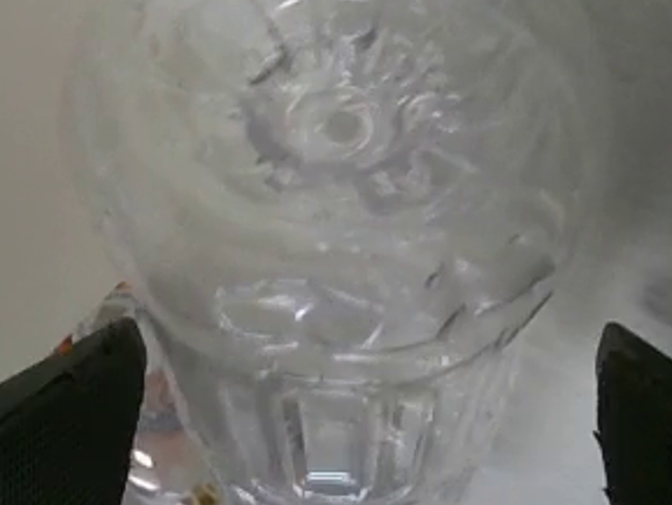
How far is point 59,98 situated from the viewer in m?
0.200

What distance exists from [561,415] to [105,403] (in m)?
0.116

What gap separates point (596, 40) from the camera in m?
0.120

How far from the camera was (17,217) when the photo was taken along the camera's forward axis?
0.674ft

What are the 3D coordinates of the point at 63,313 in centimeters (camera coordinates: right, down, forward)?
(-6.7, 1.5, 23.2)

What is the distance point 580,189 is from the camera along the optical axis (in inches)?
5.64

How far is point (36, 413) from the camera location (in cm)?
11.0

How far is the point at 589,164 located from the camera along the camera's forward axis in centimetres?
13.8

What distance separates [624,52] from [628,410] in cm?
4.9

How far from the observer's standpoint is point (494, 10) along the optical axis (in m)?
0.127

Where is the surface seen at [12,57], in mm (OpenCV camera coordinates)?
(-66, -40, 190)

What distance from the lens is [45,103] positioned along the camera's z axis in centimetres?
19.8

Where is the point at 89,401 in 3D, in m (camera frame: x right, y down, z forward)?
(-0.033, 0.020, 0.127)

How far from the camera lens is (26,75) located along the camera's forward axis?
19.3cm
